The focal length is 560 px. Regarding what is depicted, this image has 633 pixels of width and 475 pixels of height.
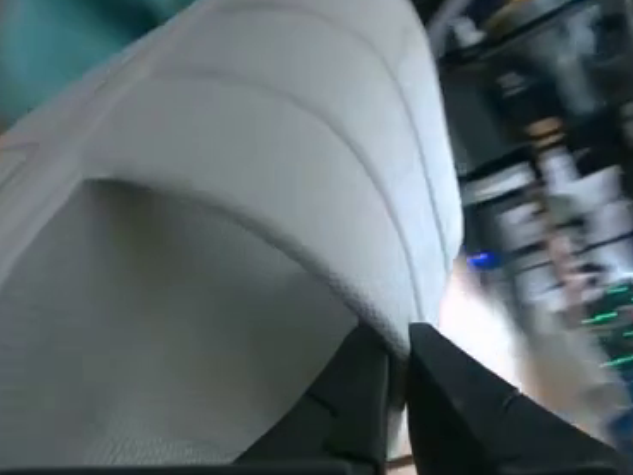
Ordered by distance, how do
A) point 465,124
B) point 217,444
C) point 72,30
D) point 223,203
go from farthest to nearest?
point 465,124 > point 72,30 > point 217,444 > point 223,203

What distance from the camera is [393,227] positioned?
11.3 centimetres

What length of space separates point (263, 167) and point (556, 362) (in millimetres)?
569

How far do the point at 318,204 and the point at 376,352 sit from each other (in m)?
0.03

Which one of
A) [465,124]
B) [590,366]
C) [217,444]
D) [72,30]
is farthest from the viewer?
[465,124]

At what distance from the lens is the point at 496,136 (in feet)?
16.13

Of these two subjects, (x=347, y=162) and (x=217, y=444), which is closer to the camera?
(x=347, y=162)

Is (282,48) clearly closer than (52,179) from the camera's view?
No

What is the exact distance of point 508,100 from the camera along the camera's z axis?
15.950ft

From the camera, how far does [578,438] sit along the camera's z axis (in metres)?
0.06

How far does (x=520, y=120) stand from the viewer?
4.83 metres

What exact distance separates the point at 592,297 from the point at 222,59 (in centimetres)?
446.1

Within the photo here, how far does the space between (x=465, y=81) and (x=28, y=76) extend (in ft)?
16.85

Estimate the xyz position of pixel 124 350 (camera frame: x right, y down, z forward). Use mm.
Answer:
(-41, 24, 123)

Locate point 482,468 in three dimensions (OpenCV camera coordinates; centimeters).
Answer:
(1.8, 2.6, 6.0)

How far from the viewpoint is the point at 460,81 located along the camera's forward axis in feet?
16.60

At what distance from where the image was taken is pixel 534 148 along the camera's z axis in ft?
15.04

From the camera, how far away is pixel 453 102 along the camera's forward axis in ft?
16.79

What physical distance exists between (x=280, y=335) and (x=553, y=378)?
51.3cm

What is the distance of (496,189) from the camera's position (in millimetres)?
4575

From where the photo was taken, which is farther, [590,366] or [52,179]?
[590,366]

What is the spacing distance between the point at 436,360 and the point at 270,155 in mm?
45

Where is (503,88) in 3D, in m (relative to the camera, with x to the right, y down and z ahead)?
(1.665, -1.327, 4.880)
